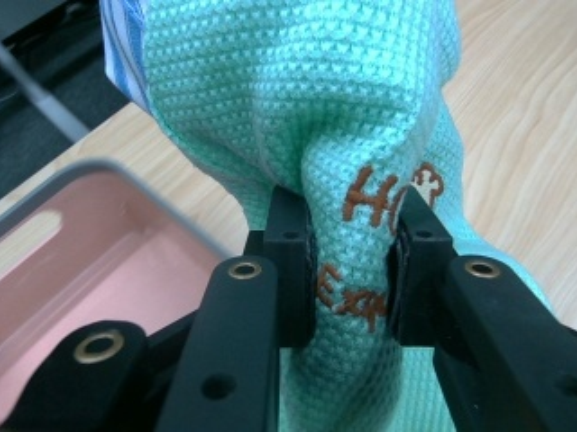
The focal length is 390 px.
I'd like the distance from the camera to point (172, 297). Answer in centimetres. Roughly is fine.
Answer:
Roughly 32 centimetres from the viewpoint.
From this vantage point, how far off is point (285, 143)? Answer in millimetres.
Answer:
The depth is 85 millimetres.
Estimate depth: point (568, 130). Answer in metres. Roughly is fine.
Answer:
Roughly 0.34 metres.
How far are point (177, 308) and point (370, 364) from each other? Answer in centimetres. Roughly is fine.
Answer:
Looks like 25 centimetres.
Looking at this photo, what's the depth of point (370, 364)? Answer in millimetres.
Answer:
Somewhere near 83 millimetres.
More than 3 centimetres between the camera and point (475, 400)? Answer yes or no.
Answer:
yes
